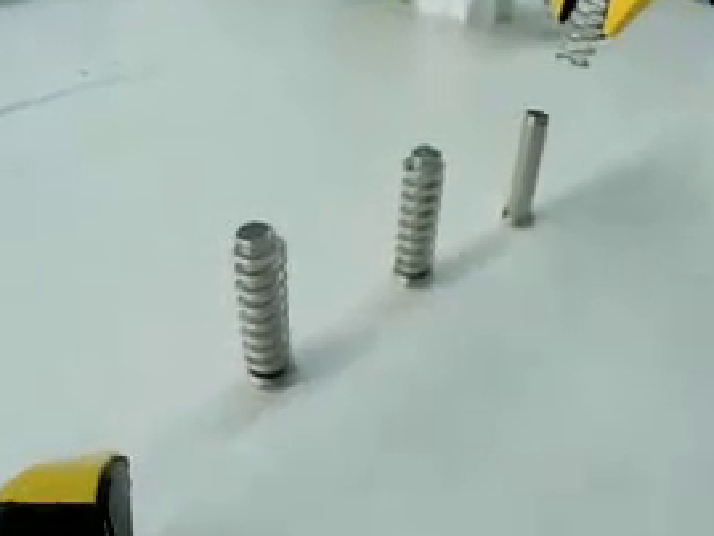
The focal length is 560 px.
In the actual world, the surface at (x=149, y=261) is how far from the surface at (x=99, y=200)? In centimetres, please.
6.9 centimetres
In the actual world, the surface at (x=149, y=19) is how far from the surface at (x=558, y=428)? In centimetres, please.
66.7 centimetres
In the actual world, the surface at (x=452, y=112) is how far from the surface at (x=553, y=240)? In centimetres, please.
16.7 centimetres
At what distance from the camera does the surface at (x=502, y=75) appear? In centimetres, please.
48.5 centimetres
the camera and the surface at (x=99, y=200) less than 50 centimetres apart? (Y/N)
Y
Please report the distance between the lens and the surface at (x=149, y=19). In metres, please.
0.627 metres
